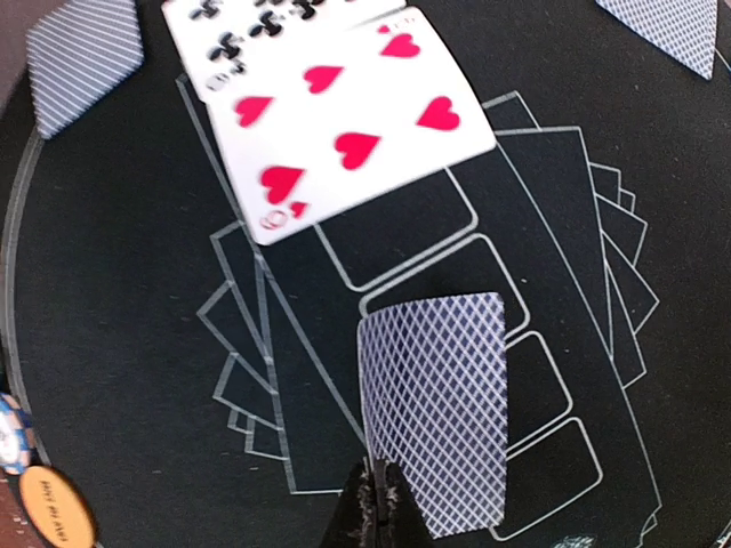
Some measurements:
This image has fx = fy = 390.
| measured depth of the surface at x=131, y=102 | 125 millimetres |
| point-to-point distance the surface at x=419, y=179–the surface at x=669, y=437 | 140 millimetres |
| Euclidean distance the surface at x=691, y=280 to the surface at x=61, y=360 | 254 millimetres |
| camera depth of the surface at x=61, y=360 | 122 millimetres |
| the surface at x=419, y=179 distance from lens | 119 millimetres |
